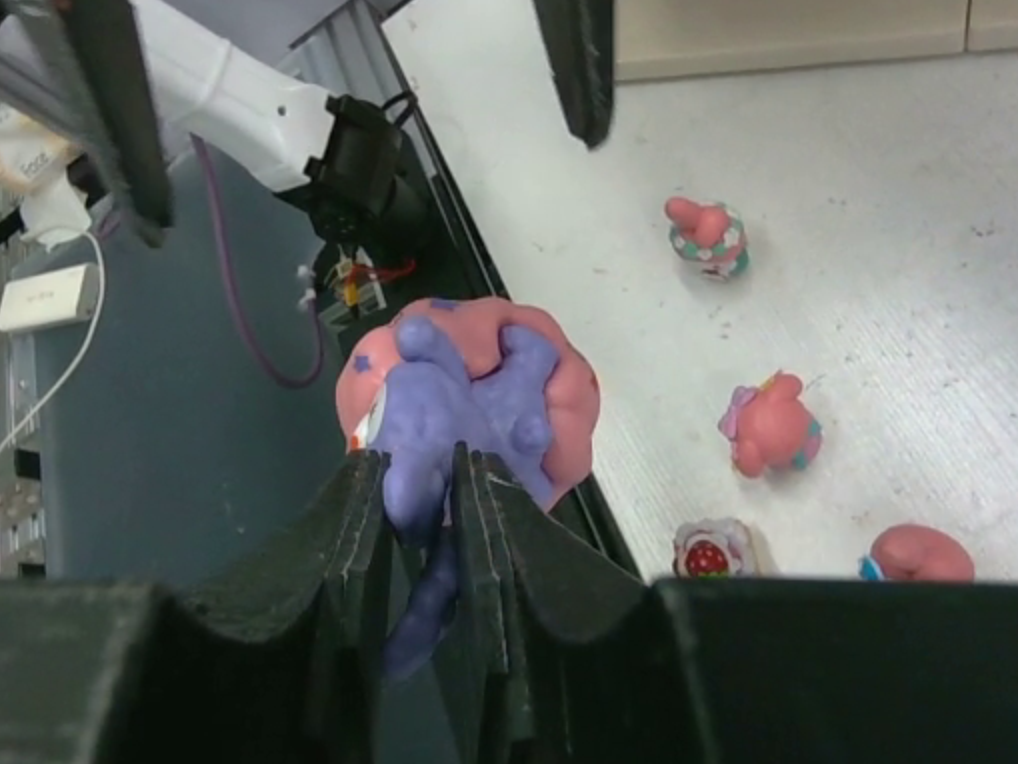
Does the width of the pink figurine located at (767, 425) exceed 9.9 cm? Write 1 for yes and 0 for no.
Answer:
0
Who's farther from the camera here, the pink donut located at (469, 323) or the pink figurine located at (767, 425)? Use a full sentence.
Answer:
Of the pink donut located at (469, 323) and the pink figurine located at (767, 425), the one farther from the camera is the pink figurine.
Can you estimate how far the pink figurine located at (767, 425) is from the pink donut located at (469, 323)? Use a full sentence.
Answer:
The pink donut located at (469, 323) and the pink figurine located at (767, 425) sit about 28.5 cm from each other.
